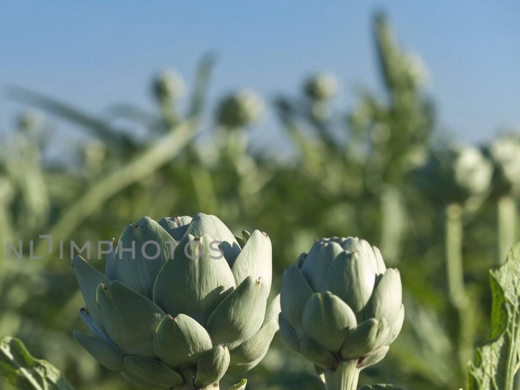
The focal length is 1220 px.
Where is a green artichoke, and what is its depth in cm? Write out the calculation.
Position in the image: (179, 301)
Edge pixels: (82, 318), (270, 285)
Size in pixels = √((270 - 82)² + (318 - 285)²) = 191 px
Physical size ≈ 9.2 cm
Distance from the camera = focal length · physical size / size in pixels = 1220 · 9.2 / 191 = 58.8 cm
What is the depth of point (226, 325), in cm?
58.7
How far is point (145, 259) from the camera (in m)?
0.59
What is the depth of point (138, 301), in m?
0.58
